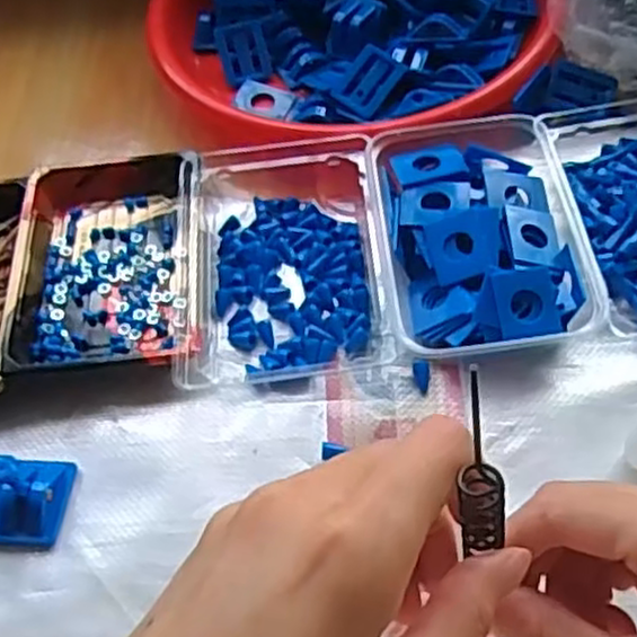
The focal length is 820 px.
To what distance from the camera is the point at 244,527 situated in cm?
20.1

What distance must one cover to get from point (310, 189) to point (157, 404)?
18.5 centimetres

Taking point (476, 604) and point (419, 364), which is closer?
point (476, 604)

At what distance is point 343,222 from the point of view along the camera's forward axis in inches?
20.29

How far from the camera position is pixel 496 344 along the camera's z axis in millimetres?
424

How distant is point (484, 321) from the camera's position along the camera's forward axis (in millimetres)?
430

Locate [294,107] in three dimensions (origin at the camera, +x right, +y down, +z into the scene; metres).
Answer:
(-0.016, -0.149, 0.577)

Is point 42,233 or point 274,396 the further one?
point 42,233

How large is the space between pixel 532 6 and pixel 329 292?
28.8 centimetres

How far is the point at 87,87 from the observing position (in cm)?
63.3

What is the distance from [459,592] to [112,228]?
0.392m

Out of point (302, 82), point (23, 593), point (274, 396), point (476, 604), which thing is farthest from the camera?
point (302, 82)

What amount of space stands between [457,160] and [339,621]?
1.200ft

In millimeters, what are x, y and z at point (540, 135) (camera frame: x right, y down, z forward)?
(138, -113, 497)

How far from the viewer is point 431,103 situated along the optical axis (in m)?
0.528

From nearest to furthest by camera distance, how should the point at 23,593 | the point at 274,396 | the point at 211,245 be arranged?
the point at 23,593 → the point at 274,396 → the point at 211,245

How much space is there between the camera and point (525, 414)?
16.91 inches

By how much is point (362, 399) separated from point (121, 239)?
0.198 metres

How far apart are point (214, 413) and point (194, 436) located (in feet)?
0.055

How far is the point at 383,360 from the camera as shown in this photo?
45.5 cm

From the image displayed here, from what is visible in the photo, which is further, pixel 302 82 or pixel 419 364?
pixel 302 82

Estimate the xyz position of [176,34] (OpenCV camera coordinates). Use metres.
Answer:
(-0.106, -0.214, 0.622)

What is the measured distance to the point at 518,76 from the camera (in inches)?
20.99
